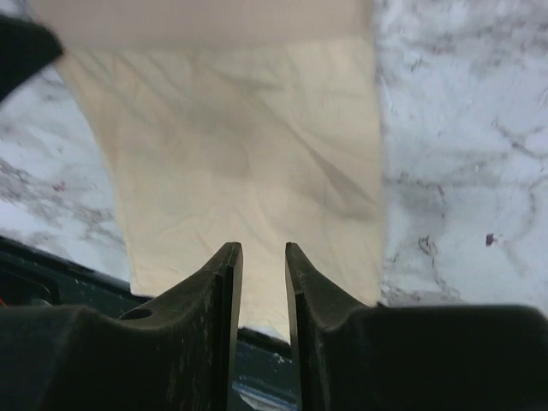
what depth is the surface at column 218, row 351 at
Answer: Estimated at 10.2 cm.
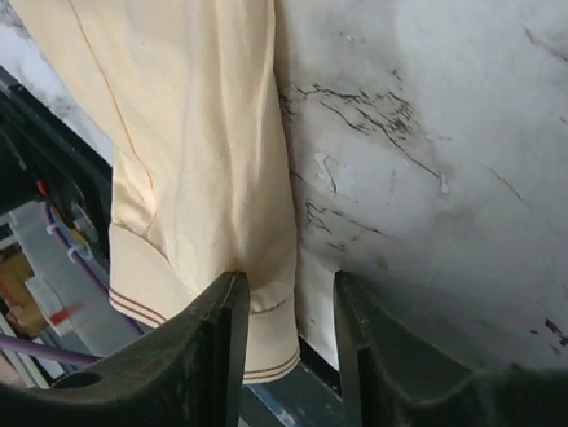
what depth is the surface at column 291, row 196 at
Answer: Estimated at 14.3 cm.
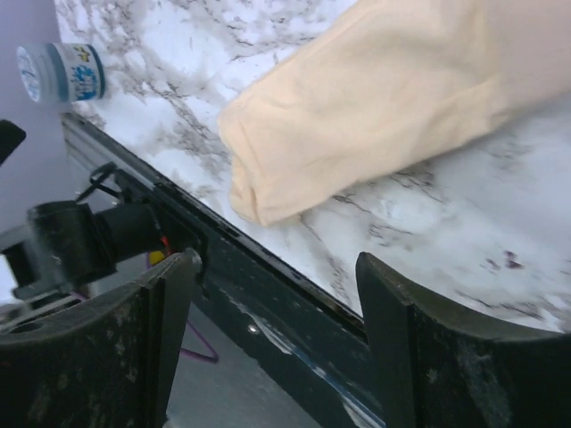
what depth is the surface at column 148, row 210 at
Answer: Estimated at 40.6 cm.
